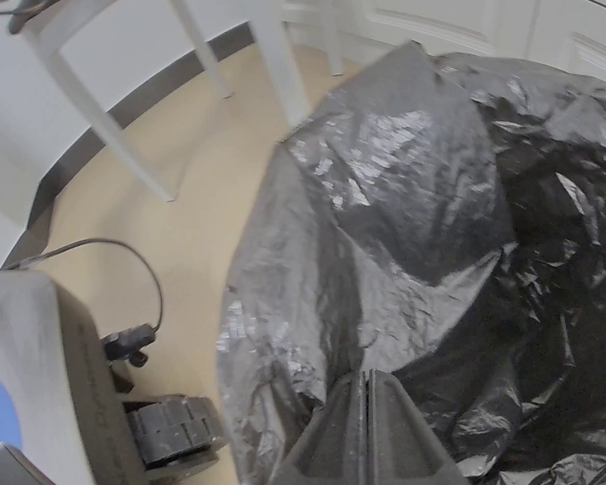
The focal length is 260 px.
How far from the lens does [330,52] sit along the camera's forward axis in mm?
557

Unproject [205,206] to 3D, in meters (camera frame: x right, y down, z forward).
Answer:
(-0.185, -0.065, 0.494)

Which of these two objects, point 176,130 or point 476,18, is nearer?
point 476,18

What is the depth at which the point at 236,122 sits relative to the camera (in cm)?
61.4

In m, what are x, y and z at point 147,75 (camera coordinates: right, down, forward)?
(-0.581, -0.575, 0.804)

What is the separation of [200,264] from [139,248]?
183 millimetres

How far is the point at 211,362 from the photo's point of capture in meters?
0.35

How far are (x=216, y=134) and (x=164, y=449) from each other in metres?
0.61

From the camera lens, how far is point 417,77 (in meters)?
0.10

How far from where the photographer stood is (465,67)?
0.10 meters

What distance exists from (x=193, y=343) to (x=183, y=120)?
63.3cm

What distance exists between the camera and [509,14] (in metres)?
0.21

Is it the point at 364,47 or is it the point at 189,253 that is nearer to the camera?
the point at 189,253

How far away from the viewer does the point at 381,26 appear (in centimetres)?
43.7

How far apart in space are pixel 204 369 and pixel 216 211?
10.38 inches

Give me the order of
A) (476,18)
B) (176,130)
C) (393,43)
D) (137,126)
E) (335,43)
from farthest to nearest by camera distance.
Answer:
(137,126)
(176,130)
(335,43)
(393,43)
(476,18)

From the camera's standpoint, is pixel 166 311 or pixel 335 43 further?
pixel 335 43

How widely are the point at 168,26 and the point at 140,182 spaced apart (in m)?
0.58

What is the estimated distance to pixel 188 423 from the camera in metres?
0.22

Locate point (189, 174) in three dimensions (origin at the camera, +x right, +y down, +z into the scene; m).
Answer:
(-0.254, -0.146, 0.566)

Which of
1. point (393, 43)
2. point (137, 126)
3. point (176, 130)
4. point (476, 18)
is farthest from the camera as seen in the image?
point (137, 126)

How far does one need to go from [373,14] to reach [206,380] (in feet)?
2.36

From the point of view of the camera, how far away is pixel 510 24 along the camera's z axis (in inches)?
8.82
